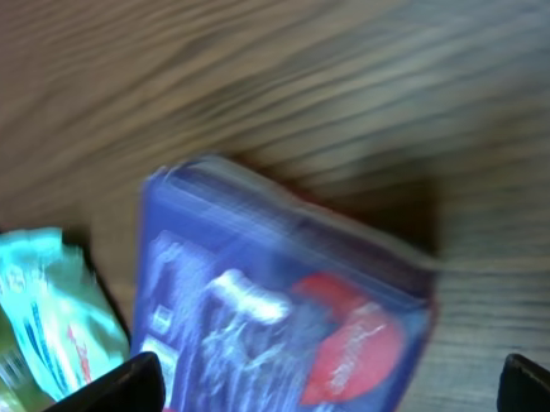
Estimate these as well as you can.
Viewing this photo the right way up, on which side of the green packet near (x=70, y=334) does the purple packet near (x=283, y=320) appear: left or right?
right
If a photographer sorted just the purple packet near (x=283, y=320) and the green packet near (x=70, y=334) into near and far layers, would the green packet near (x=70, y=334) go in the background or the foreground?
the background
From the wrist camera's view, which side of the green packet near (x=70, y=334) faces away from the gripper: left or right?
left
